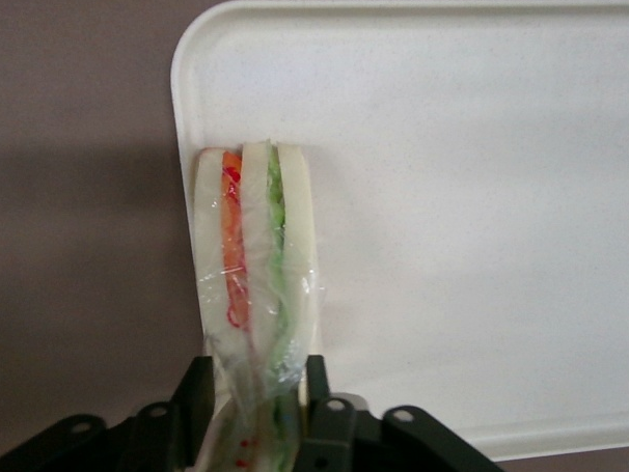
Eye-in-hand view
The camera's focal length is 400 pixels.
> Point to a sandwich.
(254,268)
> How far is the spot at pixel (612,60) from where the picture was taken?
8.0 inches
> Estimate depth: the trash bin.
not in the image
